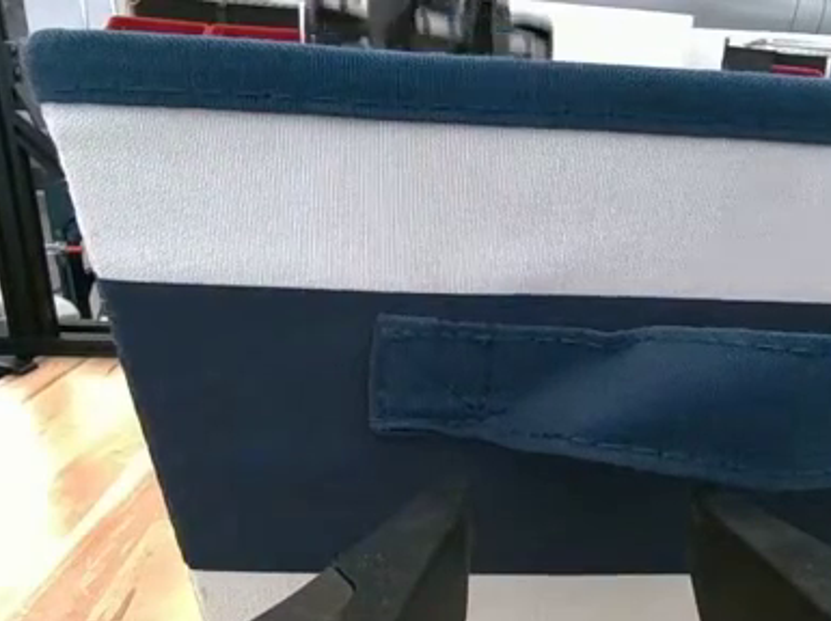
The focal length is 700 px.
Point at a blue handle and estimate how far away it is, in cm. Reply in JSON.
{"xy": [741, 402], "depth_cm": 10.8}
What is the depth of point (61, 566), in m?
0.40
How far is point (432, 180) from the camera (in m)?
0.09
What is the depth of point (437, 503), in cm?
9.4
